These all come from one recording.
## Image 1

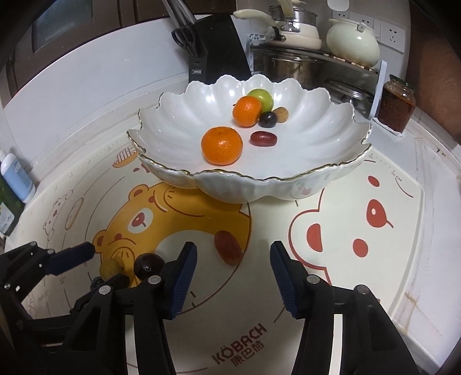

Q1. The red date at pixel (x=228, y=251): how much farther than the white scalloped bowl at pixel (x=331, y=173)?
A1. 3.1 cm.

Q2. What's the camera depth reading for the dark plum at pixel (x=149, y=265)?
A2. 11.7 cm.

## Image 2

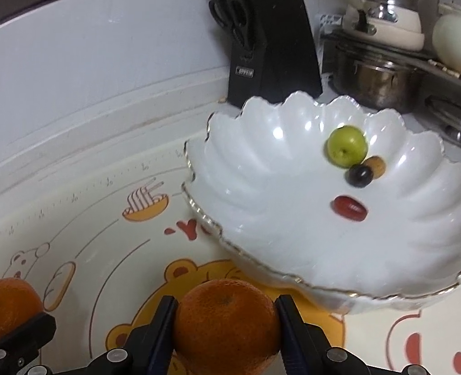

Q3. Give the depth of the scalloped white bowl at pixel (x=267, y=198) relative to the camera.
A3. 27.4 cm.

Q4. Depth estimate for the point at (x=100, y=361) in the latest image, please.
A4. 6.3 cm.

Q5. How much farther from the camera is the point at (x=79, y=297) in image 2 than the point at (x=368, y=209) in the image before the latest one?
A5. 4.1 cm.

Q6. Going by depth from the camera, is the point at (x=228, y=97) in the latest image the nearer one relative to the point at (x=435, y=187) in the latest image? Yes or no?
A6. No.

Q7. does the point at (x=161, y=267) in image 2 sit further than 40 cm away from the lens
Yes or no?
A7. No.

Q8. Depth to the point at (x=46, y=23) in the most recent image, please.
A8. 28.6 cm.

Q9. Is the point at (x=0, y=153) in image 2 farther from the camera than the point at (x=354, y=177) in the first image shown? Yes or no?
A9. Yes.

